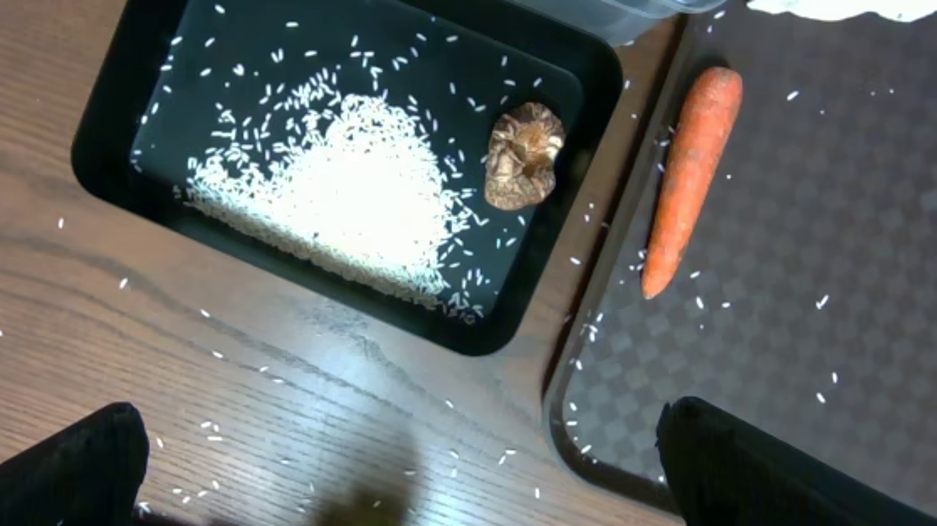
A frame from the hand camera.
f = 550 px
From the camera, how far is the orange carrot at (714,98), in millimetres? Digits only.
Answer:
300
